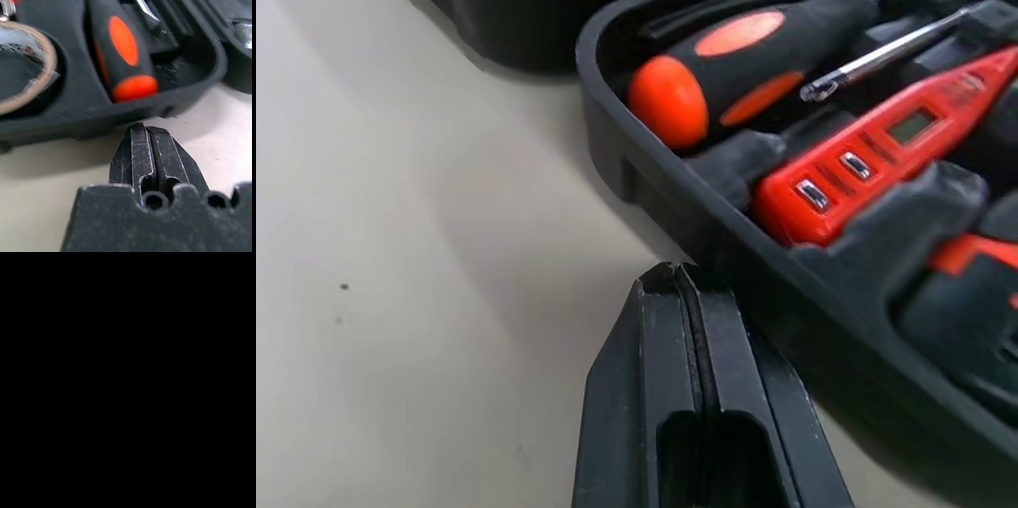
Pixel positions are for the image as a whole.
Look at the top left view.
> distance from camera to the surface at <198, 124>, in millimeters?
114 mm
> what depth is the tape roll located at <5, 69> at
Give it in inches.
3.9 in
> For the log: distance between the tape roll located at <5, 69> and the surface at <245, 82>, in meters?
0.130 m
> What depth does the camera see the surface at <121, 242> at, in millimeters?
41 mm
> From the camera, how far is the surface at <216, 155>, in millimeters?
105 mm
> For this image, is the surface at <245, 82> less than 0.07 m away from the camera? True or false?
False
